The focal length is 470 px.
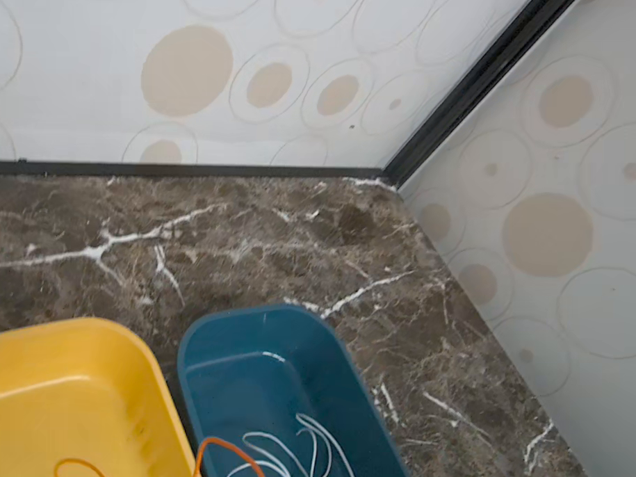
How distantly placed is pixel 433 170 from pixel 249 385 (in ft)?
1.703

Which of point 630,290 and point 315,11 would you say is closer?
point 315,11

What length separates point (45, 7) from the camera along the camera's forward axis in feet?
1.189

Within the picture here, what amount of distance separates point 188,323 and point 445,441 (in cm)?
29.3

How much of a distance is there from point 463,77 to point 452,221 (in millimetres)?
195

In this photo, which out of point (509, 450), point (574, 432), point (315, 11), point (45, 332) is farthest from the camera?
point (574, 432)

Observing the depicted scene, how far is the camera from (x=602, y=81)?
0.665 metres

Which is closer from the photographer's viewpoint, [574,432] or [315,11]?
[315,11]

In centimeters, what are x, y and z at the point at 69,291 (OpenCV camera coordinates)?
(-21.8, 4.3, 37.1)

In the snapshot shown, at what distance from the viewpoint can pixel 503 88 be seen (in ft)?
2.435

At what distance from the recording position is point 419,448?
1.626 ft

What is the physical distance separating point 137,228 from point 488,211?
1.709ft

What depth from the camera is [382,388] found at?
516 millimetres

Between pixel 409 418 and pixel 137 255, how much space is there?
0.319m

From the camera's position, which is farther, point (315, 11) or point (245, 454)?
point (315, 11)

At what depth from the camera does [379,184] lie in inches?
30.10

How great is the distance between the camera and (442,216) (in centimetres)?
81.4

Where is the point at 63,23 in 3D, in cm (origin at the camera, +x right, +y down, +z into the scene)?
(-22.4, -17.9, 38.1)

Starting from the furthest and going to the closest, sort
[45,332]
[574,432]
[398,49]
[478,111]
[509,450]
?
[478,111] > [574,432] > [398,49] > [509,450] > [45,332]

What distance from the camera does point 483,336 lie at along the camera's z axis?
2.190ft

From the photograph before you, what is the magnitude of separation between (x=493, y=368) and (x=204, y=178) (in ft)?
1.364

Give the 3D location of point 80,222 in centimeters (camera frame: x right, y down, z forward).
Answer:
(-23.2, -1.5, 41.9)

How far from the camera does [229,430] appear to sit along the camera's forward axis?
1.247 ft
